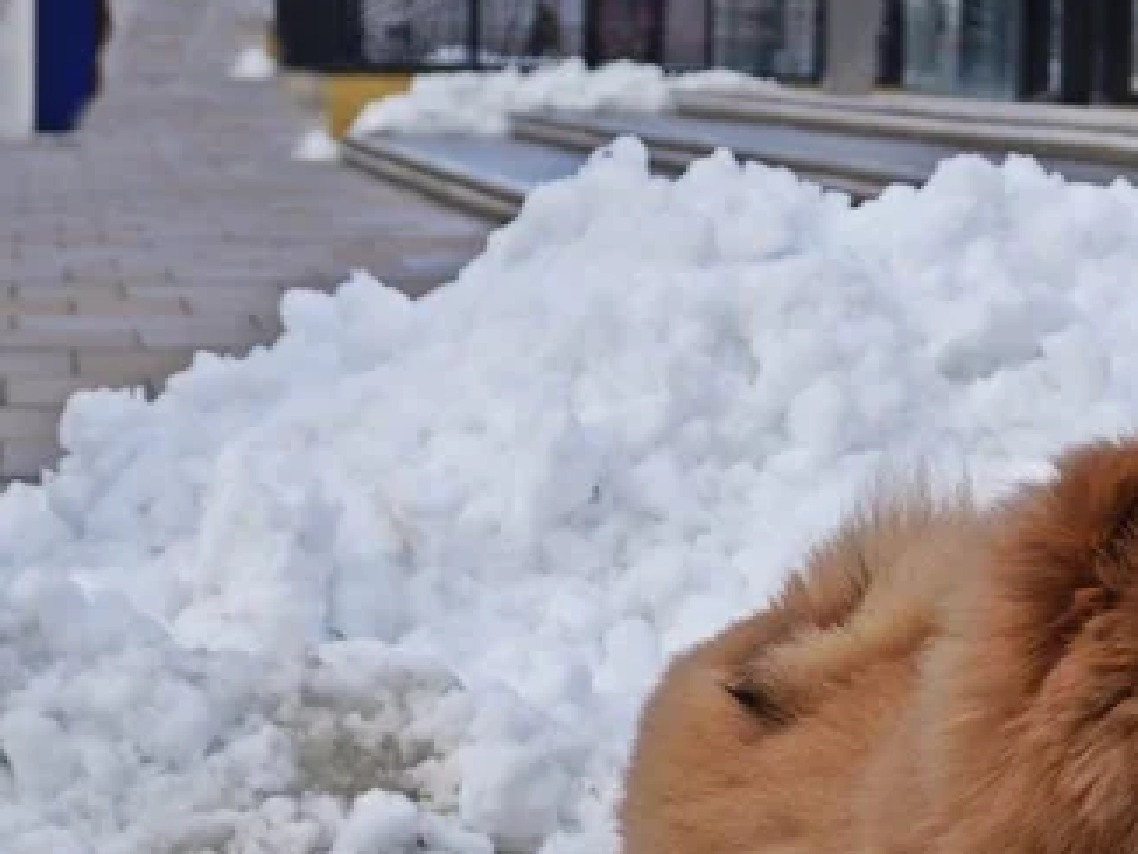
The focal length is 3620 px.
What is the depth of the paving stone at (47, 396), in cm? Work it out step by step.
Edges: (0, 388), (89, 391)
Actual span ≈ 34.8 cm
Span in the image = sqrt((89 - 0)^2 + (391 - 388)^2) = 89 px
Distance = focal length * actual span / span in the image = 3620 * 34.8 / 89 = 1415.5 cm
